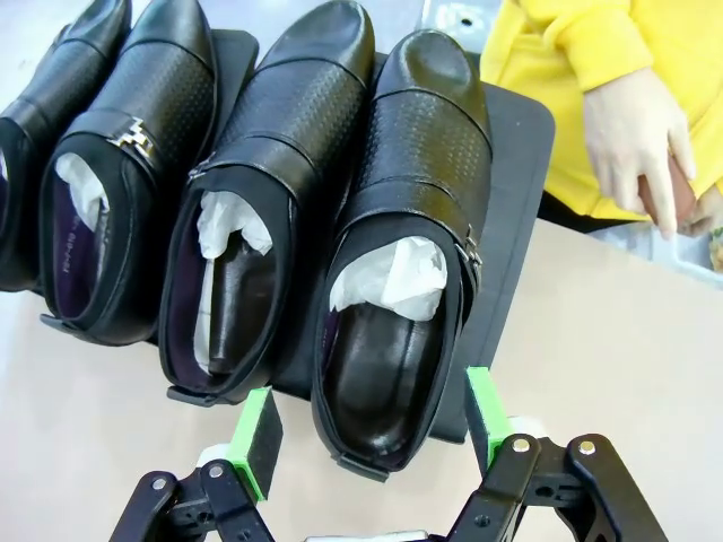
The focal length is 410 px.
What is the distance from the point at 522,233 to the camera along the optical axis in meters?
0.266

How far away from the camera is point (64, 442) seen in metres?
0.316

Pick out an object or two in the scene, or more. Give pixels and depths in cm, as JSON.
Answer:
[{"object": "black stand", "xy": [515, 192], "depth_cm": 26.5}]

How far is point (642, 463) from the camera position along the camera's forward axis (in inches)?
12.56

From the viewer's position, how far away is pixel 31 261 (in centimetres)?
24.3

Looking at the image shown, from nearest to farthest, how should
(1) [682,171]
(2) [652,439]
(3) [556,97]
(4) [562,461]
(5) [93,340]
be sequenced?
1. (4) [562,461]
2. (5) [93,340]
3. (1) [682,171]
4. (2) [652,439]
5. (3) [556,97]

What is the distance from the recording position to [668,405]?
1.087 ft

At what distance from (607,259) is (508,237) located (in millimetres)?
175

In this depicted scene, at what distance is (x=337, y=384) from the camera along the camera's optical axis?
0.633 ft

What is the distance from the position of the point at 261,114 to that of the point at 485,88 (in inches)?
6.30

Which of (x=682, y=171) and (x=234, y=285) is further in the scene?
(x=682, y=171)

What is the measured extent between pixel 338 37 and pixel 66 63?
0.700 ft

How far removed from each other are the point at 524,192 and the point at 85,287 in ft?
1.010

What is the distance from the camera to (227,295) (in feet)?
0.740

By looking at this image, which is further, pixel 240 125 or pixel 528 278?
pixel 528 278

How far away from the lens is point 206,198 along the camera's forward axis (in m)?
0.203

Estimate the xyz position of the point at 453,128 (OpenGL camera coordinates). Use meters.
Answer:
(0.048, 0.081, -0.208)

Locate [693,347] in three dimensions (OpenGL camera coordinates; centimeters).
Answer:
(36.2, -7.7, -34.4)
